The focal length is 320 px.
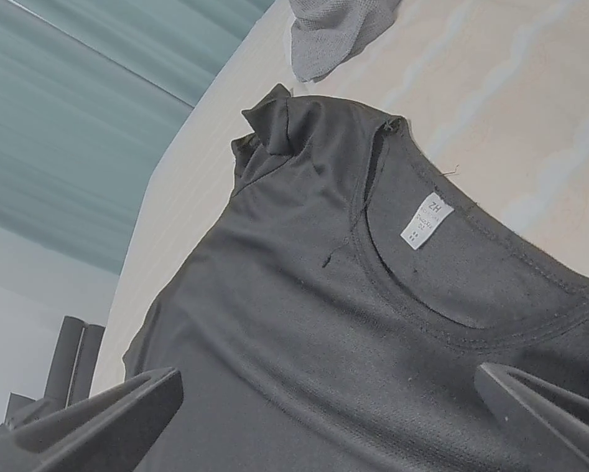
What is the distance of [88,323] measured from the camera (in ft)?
7.16

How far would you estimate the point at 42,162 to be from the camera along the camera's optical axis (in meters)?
1.71

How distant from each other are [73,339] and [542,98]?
2.64 metres

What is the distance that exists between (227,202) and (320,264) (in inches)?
10.09

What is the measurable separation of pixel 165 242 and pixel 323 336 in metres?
0.55

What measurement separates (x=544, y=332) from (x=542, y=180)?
0.238 ft

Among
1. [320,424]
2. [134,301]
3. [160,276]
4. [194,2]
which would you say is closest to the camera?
[320,424]

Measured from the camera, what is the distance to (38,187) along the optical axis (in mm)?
1830

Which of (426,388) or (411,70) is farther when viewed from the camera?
(411,70)

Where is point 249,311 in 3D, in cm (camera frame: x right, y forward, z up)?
(-3.9, 27.8, -6.5)

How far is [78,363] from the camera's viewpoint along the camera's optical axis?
6.304 ft

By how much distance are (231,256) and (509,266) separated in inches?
10.83

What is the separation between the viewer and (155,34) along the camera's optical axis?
130.9cm

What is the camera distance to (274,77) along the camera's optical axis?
524mm

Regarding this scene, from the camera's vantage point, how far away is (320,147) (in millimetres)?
277

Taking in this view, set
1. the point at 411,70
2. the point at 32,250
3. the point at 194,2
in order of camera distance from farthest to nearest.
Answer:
the point at 32,250, the point at 194,2, the point at 411,70

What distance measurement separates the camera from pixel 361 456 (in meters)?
0.14

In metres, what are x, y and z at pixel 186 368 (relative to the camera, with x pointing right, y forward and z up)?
(-0.120, 0.338, -0.146)

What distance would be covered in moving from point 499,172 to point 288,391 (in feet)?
0.60

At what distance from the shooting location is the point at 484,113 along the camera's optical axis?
0.17 m

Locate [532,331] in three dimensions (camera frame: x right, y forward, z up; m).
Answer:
(0.094, 0.107, -0.040)

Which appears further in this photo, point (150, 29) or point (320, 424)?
point (150, 29)

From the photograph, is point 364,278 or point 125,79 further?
point 125,79
